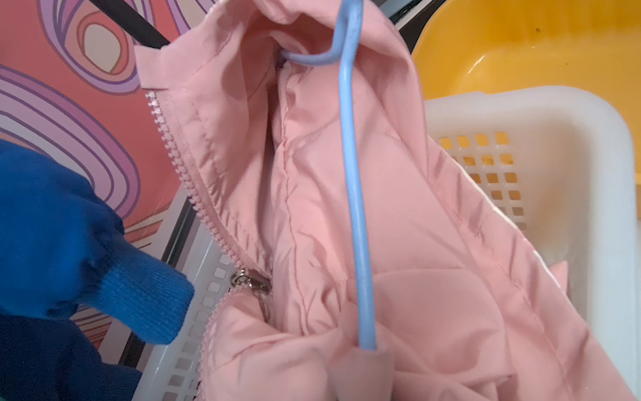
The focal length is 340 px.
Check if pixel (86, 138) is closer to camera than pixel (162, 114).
No.
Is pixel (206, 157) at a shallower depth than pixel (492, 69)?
Yes.
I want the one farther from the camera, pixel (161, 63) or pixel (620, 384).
Pixel (161, 63).
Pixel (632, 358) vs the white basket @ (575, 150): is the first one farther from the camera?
No.
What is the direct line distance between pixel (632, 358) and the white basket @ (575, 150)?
8.2 cm.
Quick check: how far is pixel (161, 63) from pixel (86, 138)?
51.6 cm.
